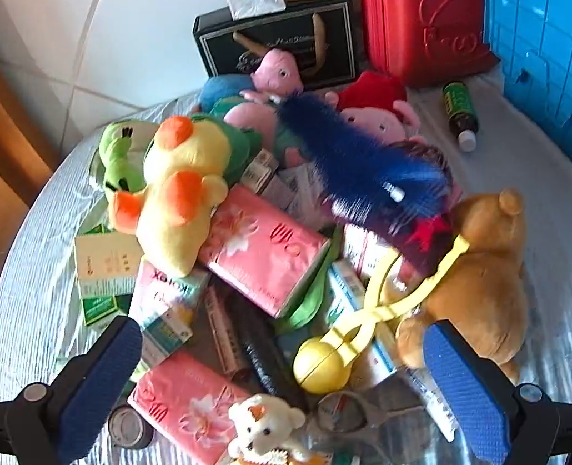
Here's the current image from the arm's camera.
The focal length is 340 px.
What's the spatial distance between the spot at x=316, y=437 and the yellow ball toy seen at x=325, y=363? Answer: Around 8.4 centimeters, point to point.
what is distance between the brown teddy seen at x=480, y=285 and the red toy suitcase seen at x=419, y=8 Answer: ~42.1 centimeters
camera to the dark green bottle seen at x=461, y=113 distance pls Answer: Roughly 44.6 centimeters.
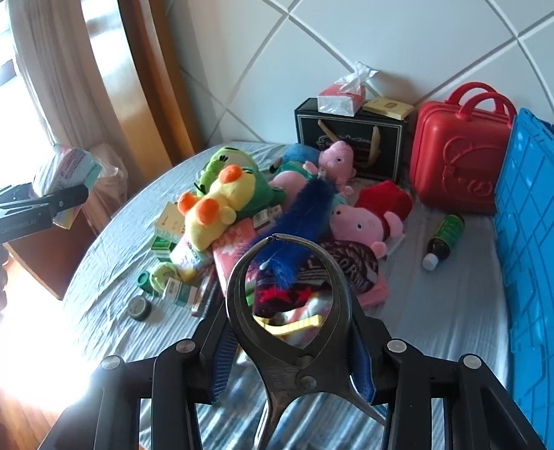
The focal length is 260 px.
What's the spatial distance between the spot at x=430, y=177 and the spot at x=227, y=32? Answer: Around 72.0 centimeters, point to point.
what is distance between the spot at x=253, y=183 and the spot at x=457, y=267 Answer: ~42.5 centimeters
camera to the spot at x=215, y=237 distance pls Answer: Roughly 43.4 centimeters.
